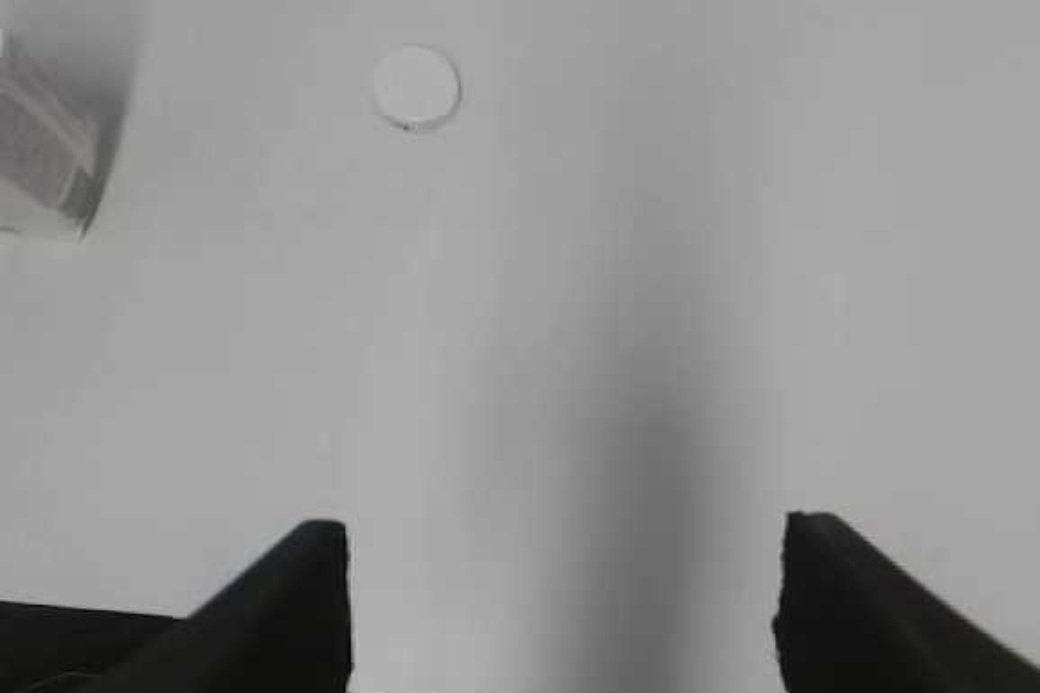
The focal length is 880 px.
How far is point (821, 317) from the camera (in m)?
0.402
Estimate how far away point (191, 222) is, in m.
0.389
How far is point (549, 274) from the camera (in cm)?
39.6
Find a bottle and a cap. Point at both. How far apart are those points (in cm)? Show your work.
Bottle: pixel (40, 152), depth ≈ 33.6 cm
Cap: pixel (416, 85), depth ≈ 40.6 cm
Gap across the image ≈ 13.8 cm
Depth gap = 40.6 - 33.6 = 7.0 cm
Straight-line distance = √(gap across the image² + depth gap²) = √(13.8² + 7.0²) = 15.5 cm
